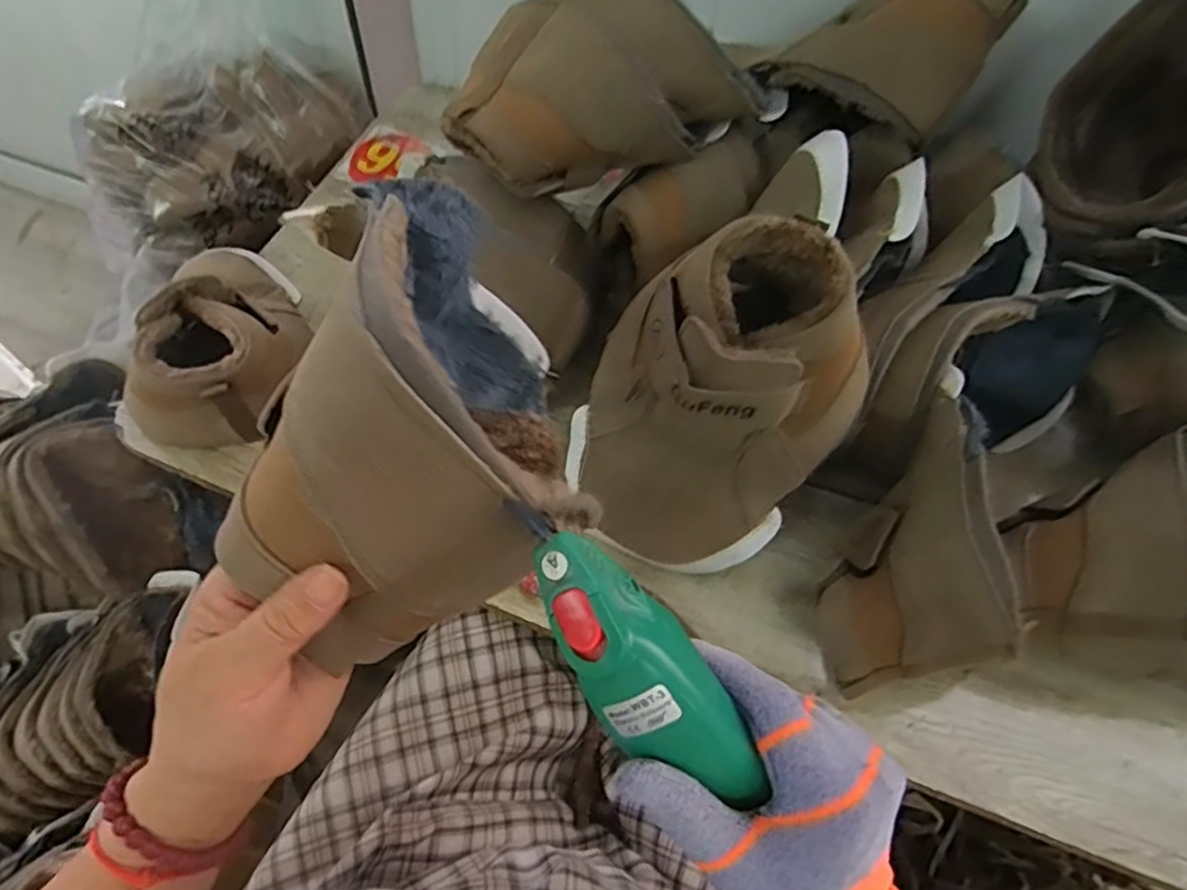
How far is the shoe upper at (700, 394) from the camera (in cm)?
45.8
